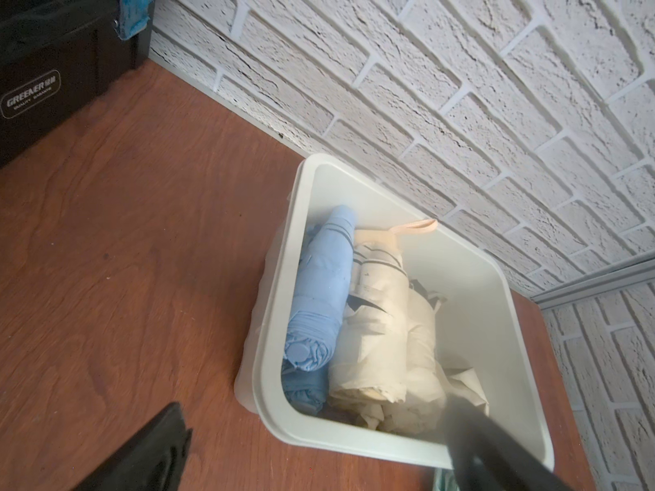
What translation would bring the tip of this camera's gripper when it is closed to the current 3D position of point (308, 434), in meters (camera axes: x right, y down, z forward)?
(-0.008, 0.040, 0.048)

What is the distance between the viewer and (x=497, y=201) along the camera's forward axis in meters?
0.561

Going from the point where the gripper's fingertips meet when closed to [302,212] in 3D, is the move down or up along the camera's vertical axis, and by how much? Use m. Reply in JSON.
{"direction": "up", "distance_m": 0.076}

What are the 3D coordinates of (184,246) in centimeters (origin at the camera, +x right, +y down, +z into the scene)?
(-15.8, 0.1, 29.9)

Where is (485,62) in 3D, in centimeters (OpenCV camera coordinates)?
(21.4, -23.2, 38.6)

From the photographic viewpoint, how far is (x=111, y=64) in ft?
1.017

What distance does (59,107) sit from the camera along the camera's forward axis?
0.266 meters

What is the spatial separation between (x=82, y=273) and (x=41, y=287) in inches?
1.10

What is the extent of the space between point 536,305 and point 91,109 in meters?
0.948

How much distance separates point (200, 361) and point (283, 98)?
38.3 cm

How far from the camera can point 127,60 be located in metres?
0.337

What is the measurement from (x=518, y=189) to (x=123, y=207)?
2.068ft

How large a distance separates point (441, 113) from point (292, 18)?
25.2 centimetres

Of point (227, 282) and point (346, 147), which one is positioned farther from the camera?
point (346, 147)

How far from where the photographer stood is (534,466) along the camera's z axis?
0.210 feet

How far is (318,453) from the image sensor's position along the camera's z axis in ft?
0.923

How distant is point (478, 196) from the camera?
55.6 centimetres

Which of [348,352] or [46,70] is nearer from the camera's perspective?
[348,352]

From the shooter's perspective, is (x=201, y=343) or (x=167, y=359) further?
(x=201, y=343)

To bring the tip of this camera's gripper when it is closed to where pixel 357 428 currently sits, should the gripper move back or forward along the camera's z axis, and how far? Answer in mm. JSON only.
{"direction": "forward", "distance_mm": 64}

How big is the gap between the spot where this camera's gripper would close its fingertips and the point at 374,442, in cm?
9.3

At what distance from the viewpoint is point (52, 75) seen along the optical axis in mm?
237

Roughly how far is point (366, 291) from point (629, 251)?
743mm

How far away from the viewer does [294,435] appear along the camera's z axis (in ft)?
0.453

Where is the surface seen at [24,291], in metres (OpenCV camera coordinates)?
(-0.245, 0.035, 0.214)

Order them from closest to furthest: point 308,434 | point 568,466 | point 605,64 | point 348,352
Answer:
point 308,434 → point 348,352 → point 605,64 → point 568,466

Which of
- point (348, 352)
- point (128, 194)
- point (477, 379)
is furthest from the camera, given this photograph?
point (477, 379)
